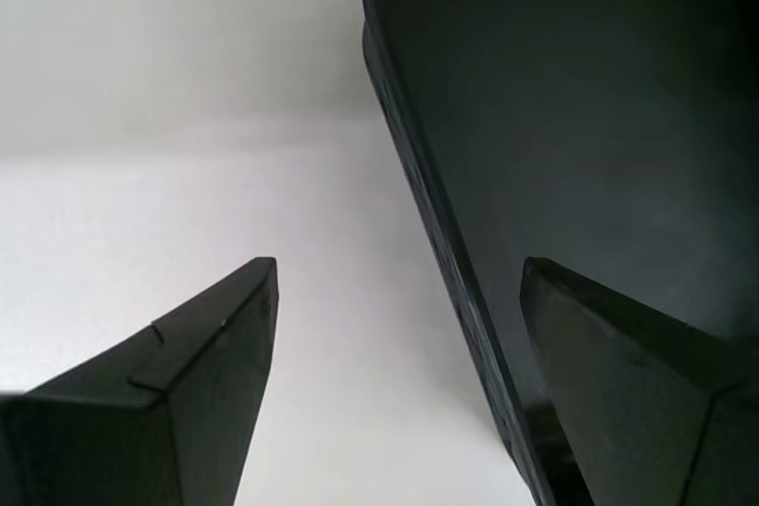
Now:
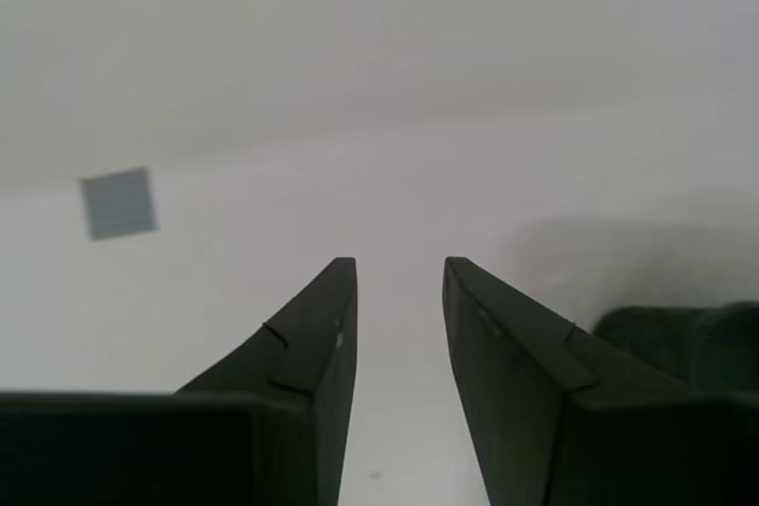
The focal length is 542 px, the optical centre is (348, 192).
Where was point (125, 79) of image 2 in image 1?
out of view
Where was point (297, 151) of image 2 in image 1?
out of view
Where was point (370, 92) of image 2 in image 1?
out of view
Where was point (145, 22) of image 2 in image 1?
out of view
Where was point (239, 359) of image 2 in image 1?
on the gripper
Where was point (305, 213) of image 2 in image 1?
out of view
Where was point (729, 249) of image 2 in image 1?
out of view
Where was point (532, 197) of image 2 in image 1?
out of view
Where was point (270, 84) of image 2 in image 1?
out of view
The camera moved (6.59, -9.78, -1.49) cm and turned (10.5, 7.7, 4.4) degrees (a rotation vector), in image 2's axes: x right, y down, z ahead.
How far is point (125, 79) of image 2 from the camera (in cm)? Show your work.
In image 1: out of view, so can't triangulate
Depth ≈ 18.9 cm
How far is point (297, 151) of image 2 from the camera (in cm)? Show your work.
In image 1: out of view, so can't triangulate
Depth ≈ 20.1 cm
